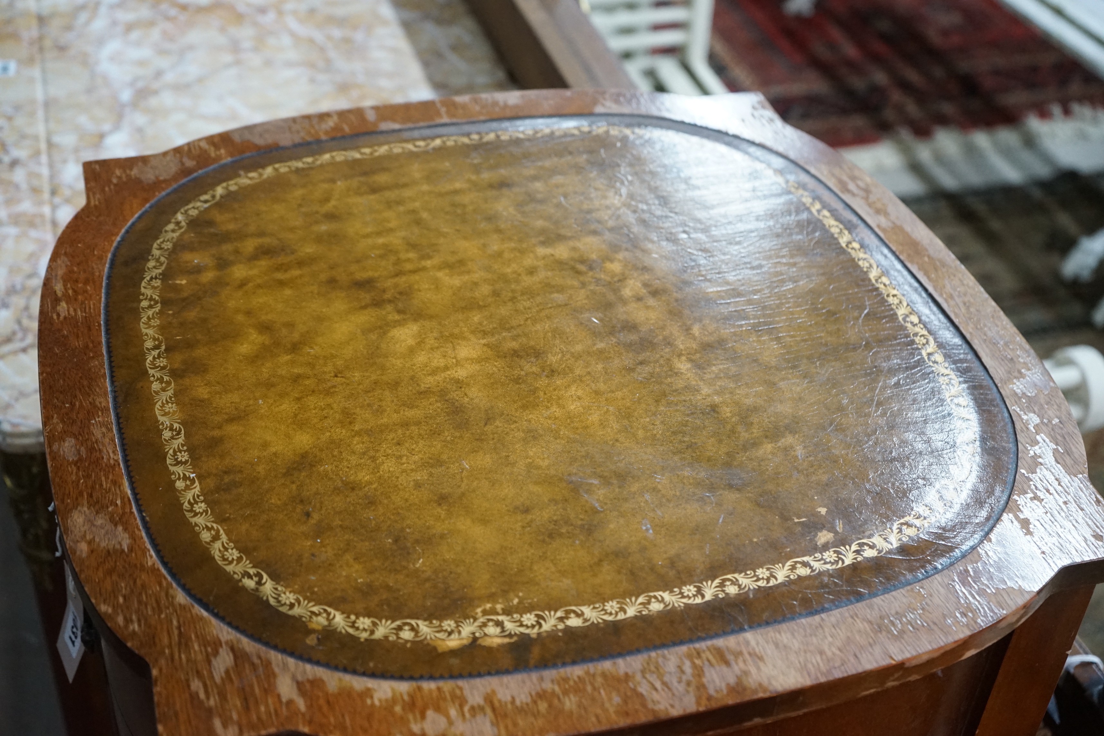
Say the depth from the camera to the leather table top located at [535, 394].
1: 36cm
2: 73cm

2

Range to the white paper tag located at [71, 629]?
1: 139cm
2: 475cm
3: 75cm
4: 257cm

3

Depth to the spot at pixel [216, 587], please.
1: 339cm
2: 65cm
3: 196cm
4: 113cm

2

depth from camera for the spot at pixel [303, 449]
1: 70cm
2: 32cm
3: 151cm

1

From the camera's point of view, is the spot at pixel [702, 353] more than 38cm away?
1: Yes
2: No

1

